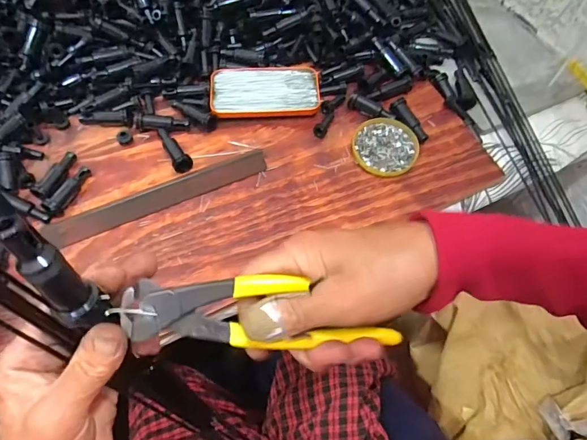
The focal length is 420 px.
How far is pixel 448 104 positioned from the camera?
58.2 centimetres

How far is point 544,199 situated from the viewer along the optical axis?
0.53 meters

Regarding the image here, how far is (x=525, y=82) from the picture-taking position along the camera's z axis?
601 millimetres

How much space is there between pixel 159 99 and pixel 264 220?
23.7cm

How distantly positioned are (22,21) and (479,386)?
0.90m

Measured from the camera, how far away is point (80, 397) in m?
0.22

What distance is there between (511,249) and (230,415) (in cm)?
51.1

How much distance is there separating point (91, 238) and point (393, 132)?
0.40 metres

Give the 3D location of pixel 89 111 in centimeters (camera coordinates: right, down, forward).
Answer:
(-26.3, -13.9, 53.6)

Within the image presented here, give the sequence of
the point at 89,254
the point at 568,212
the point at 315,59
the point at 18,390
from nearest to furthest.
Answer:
the point at 18,390, the point at 89,254, the point at 568,212, the point at 315,59

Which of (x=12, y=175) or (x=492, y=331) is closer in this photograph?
(x=12, y=175)

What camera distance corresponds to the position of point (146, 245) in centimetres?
47.3

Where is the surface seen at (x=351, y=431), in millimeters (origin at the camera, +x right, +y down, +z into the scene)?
(70, 254, 500)

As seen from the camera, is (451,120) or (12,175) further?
(451,120)

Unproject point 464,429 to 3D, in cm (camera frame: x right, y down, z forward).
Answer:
(29.6, 36.3, 72.1)

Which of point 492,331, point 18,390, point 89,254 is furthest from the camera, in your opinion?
point 492,331

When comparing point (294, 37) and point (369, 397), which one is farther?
point (294, 37)

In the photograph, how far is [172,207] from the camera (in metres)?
0.50

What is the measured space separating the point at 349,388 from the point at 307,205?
0.24m

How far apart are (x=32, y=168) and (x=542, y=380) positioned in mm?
816

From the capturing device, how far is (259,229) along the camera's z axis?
0.49 meters

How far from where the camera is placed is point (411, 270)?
0.23m

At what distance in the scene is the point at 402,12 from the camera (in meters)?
0.66
